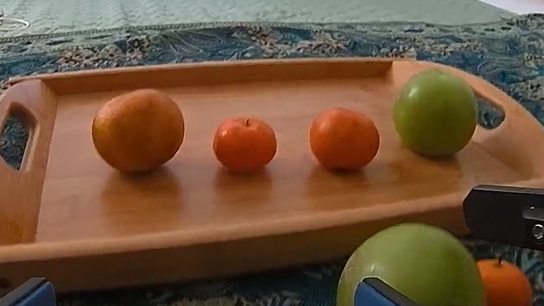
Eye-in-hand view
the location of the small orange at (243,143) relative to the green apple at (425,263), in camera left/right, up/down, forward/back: 5 centimeters to the left, 5 centimeters up and 13 centimeters forward
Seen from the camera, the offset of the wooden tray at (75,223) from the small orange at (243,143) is 9 centimeters to the left, 4 centimeters down and 3 centimeters back.
